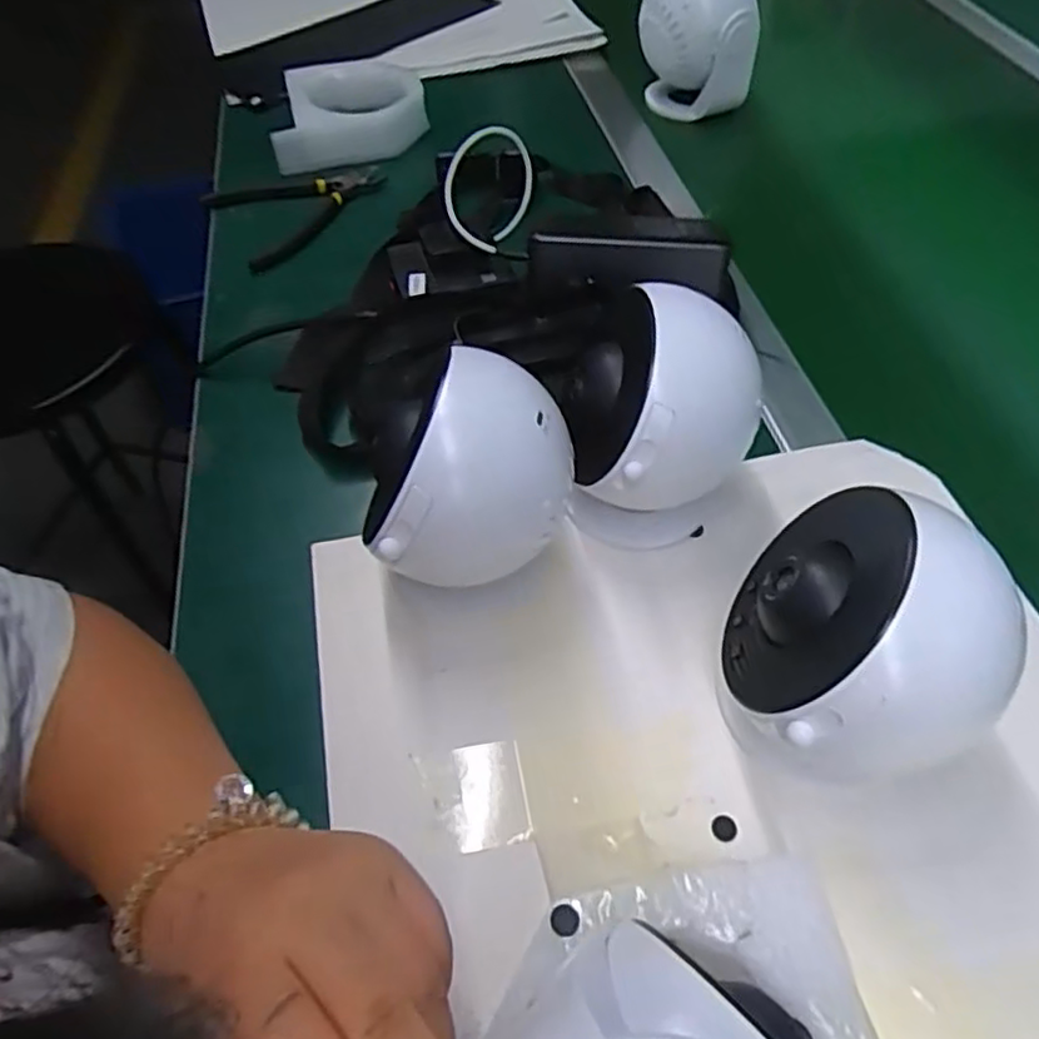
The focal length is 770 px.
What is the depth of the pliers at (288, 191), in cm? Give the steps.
Edge pixels: (207, 209), (385, 179)
Physical span across the line of sight ≈ 14.8 cm
Span in the image = √((385 - 207)² + (209 - 179)²) = 181 px
Depth = focal length · physical span / span in the image = 770 · 14.8 / 181 = 63.0 cm
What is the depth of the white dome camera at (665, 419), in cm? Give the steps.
Edge pixels: (657, 283), (658, 526)
Physical span across the line of sight ≈ 12.1 cm
Span in the image = √((658 - 657)² + (526 - 283)²) = 243 px
Depth = focal length · physical span / span in the image = 770 · 12.1 / 243 = 38.3 cm
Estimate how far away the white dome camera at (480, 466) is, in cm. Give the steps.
Edge pixels: (525, 369), (414, 581)
Physical span across the line of sight ≈ 11.0 cm
Span in the image = √((525 - 414)² + (581 - 369)²) = 239 px
Depth = focal length · physical span / span in the image = 770 · 11.0 / 239 = 35.4 cm
